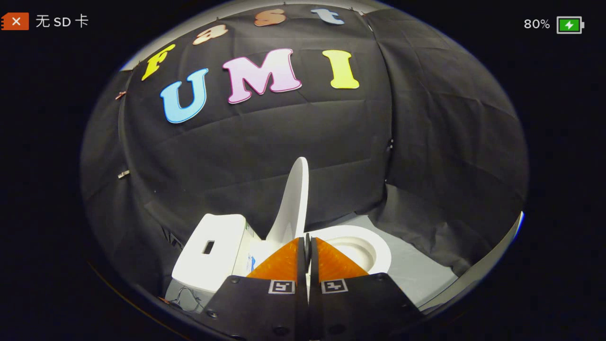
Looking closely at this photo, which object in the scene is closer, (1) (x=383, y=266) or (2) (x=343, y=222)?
(1) (x=383, y=266)

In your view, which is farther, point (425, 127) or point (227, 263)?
point (425, 127)

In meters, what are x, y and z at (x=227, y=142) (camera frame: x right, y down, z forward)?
(-0.382, -0.191, 0.664)

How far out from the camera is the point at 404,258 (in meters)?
0.731

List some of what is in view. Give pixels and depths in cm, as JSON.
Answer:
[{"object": "open bowl", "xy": [367, 244], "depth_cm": 49.9}, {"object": "tank", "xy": [212, 248], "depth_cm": 34.3}]

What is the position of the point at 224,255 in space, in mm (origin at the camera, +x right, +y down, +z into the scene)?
(-222, 242, 325)

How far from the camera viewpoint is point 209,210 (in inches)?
31.58

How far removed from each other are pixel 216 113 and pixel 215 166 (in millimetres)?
302

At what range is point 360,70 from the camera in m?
0.610

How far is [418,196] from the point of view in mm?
808

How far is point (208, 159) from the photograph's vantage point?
2.213ft

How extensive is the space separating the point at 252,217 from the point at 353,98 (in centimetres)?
97.1

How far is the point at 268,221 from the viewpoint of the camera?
92.0 cm

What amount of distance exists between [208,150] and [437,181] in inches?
49.08

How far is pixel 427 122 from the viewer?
23.14 inches

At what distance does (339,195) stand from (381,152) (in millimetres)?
401

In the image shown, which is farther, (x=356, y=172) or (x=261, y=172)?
(x=356, y=172)

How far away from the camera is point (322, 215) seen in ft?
3.205
